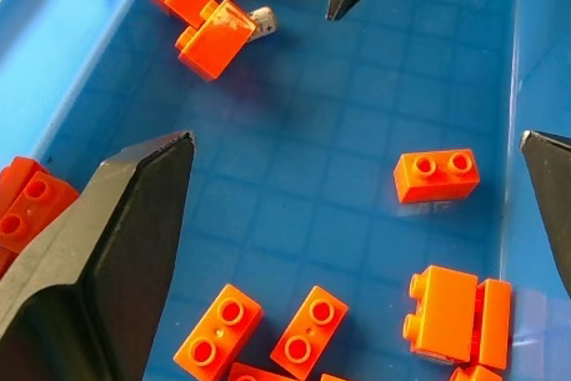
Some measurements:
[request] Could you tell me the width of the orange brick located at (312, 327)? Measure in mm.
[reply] 14
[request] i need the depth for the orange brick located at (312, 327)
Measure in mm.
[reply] 167
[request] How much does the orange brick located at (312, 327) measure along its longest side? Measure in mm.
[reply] 28
